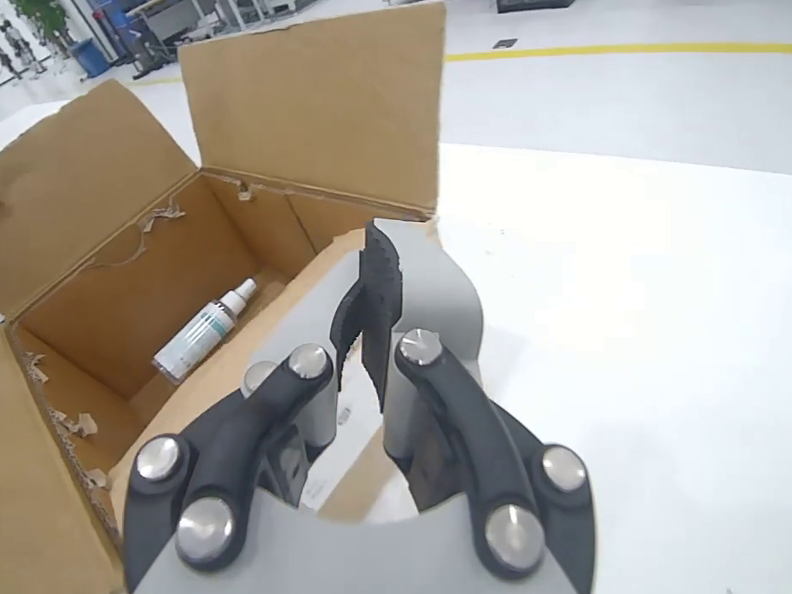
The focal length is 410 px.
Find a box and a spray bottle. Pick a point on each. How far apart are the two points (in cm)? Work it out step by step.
Box: at (51, 261), depth: about 36.9 cm
Spray bottle: at (203, 330), depth: about 44.5 cm
Gap across the image: about 13.6 cm
Depth gap = 44.5 - 36.9 = 7.6 cm
Straight-line distance = sqrt(gap across the image^2 + depth gap^2) = sqrt(13.6^2 + 7.6^2) = 15.6 cm
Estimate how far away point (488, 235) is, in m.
0.461
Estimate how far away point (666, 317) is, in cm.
33.2
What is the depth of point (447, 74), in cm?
224.4
